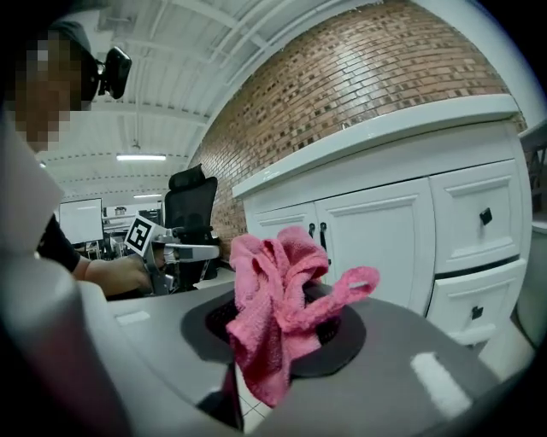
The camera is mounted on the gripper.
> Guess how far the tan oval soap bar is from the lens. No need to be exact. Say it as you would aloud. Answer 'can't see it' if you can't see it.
can't see it
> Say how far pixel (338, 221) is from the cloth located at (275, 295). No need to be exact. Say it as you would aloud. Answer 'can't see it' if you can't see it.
thirty-one centimetres
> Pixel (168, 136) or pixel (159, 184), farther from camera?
pixel (159, 184)
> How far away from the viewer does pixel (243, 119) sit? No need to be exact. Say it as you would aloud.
one hundred twenty-eight centimetres
